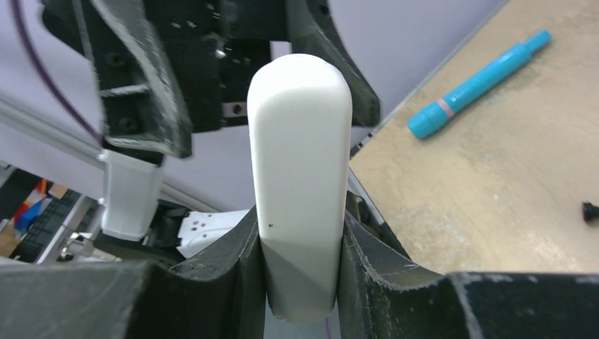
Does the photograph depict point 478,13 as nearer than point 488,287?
No

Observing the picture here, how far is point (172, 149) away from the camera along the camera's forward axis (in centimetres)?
10.5

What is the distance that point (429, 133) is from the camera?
20.48 inches

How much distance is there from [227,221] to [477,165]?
1.220 ft

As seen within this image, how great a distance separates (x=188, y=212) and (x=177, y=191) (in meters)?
0.22

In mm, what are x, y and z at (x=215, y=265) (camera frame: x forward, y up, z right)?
(74, -22, -22)

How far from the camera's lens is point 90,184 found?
811 millimetres

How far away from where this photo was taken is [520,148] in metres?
0.41

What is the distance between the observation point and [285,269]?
10.3 cm

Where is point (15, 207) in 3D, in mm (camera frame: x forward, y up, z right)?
(841, -93, -805)

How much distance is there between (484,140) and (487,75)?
10.8 centimetres

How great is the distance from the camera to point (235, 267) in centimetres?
7.1

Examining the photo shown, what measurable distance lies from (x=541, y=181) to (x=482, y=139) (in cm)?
10.9

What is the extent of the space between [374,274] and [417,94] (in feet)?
2.01

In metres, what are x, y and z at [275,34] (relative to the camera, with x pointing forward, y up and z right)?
(0.185, 0.085, -0.018)

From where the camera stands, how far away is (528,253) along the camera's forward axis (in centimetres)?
34.4

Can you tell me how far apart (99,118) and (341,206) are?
2.051 feet

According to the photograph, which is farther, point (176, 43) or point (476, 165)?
point (476, 165)

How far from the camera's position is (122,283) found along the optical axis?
31mm

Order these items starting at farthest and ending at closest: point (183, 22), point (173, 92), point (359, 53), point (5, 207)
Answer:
point (5, 207), point (359, 53), point (183, 22), point (173, 92)

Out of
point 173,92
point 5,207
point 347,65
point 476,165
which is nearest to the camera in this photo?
point 173,92

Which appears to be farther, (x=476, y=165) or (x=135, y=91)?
(x=476, y=165)

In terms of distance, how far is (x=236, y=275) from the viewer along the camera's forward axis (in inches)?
2.79
